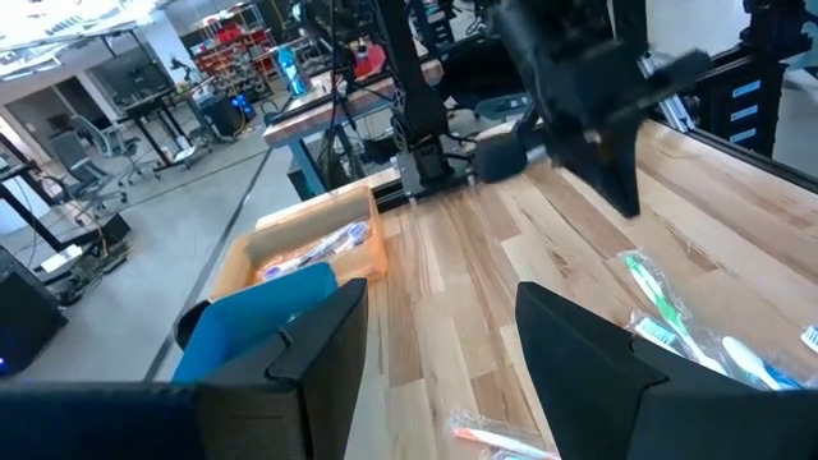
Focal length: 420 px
approach-axis distance from the gripper tips to the toothbrush at (748, 359) = 16.4 cm
gripper line-up move for the toothbrush at (748, 359) = right 24.6 cm, down 14.1 cm
